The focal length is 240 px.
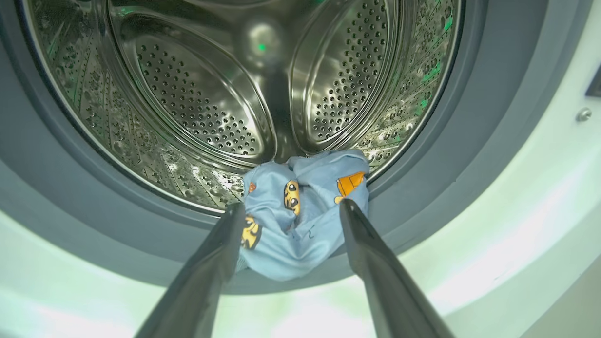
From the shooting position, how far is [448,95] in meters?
0.188

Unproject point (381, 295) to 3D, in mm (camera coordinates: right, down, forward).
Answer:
(24, 37, 70)

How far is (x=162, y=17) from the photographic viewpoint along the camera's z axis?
1.243ft

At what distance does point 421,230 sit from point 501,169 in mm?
61

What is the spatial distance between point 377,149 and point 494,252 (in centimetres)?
27.6

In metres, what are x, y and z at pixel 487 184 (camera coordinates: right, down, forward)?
(0.115, 0.009, 0.145)

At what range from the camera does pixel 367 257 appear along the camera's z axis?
81 mm

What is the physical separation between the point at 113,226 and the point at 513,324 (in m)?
0.358

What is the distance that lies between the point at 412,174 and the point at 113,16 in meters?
0.494

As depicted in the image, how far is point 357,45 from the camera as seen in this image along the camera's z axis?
17.55 inches

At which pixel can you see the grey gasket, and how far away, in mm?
(61,190), 144 mm

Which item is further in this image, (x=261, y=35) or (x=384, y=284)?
(x=261, y=35)

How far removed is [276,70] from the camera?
434 millimetres

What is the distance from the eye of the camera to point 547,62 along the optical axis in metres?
0.113

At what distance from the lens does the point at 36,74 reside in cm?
14.6

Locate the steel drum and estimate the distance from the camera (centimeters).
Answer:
(202, 101), 47.1 centimeters

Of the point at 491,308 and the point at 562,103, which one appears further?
the point at 491,308

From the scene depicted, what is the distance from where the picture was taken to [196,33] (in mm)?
397

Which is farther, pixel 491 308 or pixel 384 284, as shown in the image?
pixel 491 308
